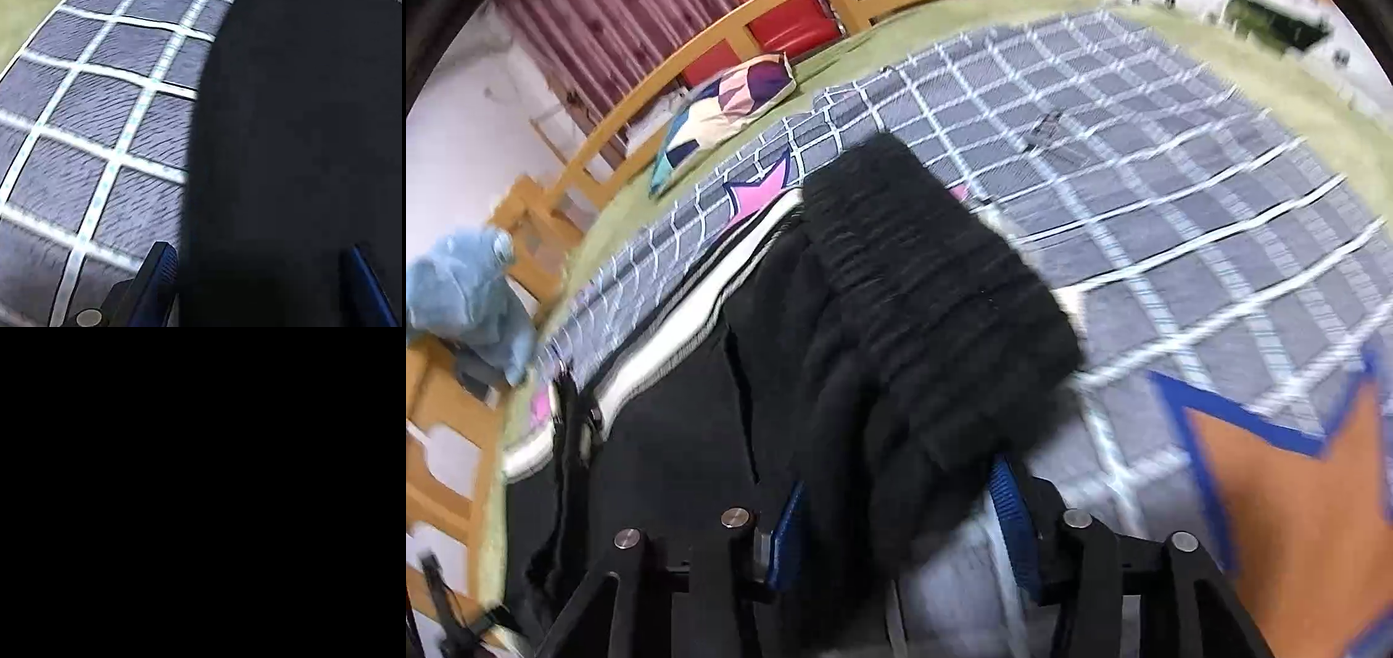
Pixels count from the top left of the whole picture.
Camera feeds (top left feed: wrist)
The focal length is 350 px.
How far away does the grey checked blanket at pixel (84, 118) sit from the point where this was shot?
0.154 m

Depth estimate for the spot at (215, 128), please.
0.145 m

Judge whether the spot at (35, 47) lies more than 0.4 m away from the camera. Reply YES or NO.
NO

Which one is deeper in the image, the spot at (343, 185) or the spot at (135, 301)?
the spot at (343, 185)

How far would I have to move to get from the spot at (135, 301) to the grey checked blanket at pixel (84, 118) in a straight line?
0.095 m

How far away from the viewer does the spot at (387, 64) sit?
0.155 m

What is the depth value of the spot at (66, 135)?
0.150 m

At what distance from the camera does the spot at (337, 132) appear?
0.140 m

